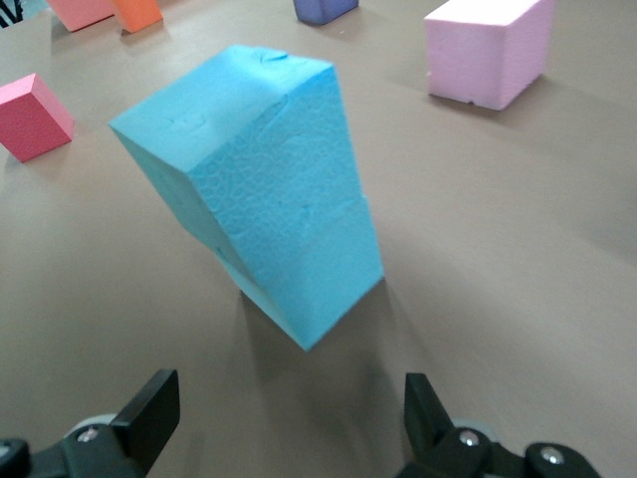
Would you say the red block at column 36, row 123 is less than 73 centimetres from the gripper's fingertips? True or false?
True.
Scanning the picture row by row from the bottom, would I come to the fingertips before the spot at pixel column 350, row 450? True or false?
False.
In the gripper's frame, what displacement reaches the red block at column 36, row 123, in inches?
11 inches left; 6 inches up; 10 inches forward.
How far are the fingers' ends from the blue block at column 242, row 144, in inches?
4 inches.
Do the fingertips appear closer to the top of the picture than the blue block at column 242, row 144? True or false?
False.
